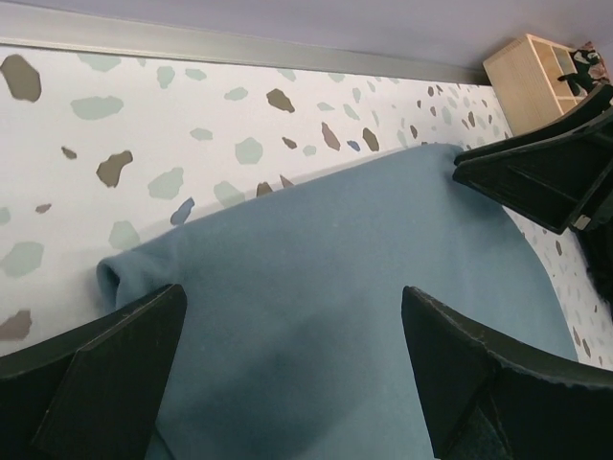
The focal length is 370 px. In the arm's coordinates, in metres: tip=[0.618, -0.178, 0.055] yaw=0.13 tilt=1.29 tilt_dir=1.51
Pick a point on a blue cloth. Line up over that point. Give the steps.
Blue cloth: at (292, 366)
Where the gripper would land: (263, 304)
Gap right in the picture ≈ 0.017 m
Gap up in the picture ≈ -0.025 m
Picture right, in the arm's axes = (cos(yaw), sin(yaw)) = (cos(0.13), sin(0.13)) = (0.992, 0.130)
Picture up, in the arm's axes = (-sin(yaw), cos(yaw)) = (-0.130, 0.992)
Move = gap right * picture right + gap up * picture up = 0.017 * (0.992, 0.130) + (-0.025) * (-0.130, 0.992) = (0.020, -0.023) m
Goal = tip + move = (0.618, -0.178) + (0.020, -0.023) = (0.638, -0.201) m
Length of the move = sqrt(0.020^2 + (-0.023)^2) = 0.030 m
Lined up before the move (within 0.02 m)? 0.030 >= 0.02, so no
